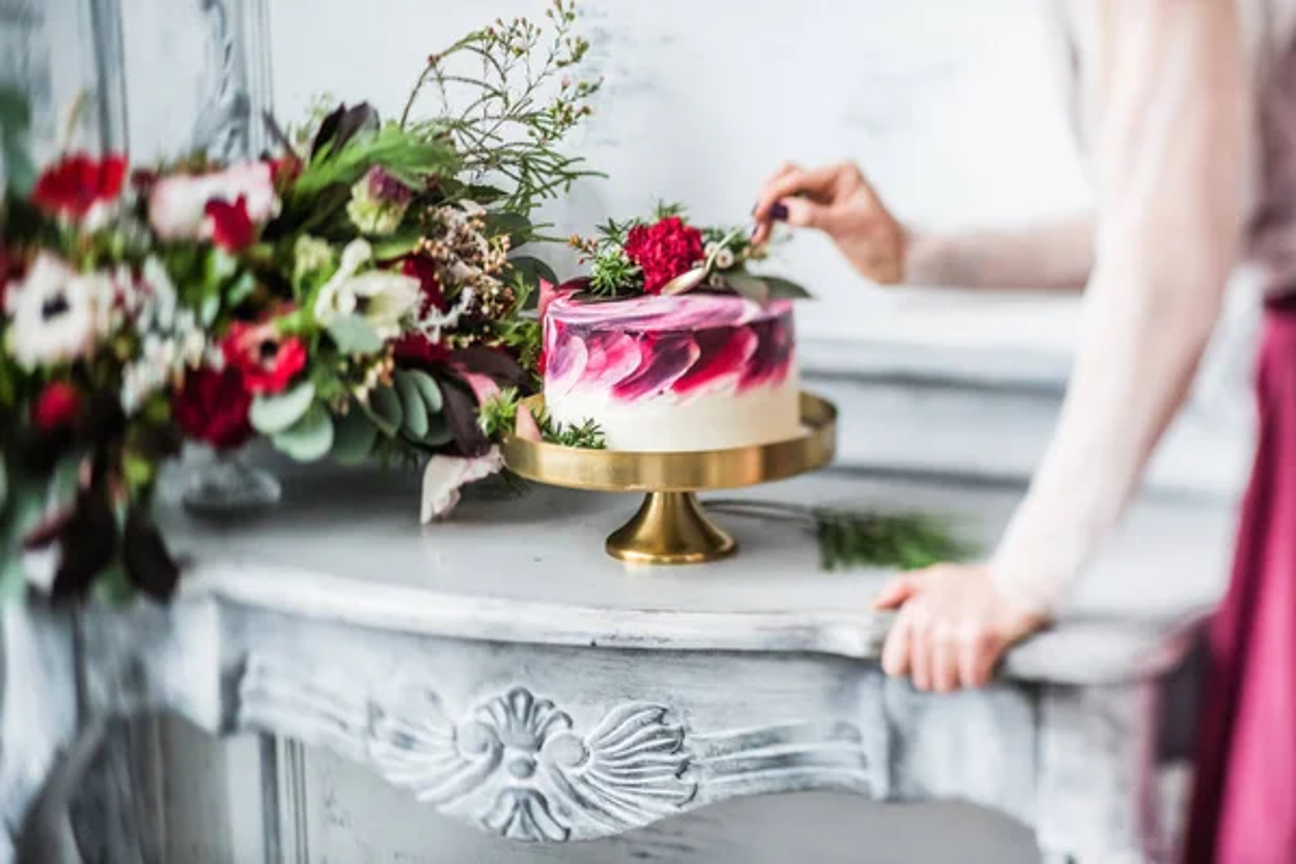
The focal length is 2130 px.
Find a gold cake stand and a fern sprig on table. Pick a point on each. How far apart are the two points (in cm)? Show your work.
Gold cake stand: pixel (677, 484), depth: about 145.9 cm
Fern sprig on table: pixel (862, 534), depth: about 153.1 cm
Gap in the image plane: about 14.0 cm
Depth gap = 153.1 - 145.9 = 7.2 cm
Distance = sqrt(gap in the image plane^2 + depth gap^2) = sqrt(14.0^2 + 7.2^2) = 15.7 cm
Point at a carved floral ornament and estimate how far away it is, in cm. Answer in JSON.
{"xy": [538, 765], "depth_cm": 146.4}
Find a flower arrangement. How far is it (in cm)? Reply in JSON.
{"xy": [675, 260], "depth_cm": 150.2}
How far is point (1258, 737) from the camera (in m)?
1.347
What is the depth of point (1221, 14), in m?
1.303
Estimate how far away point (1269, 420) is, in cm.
136.4
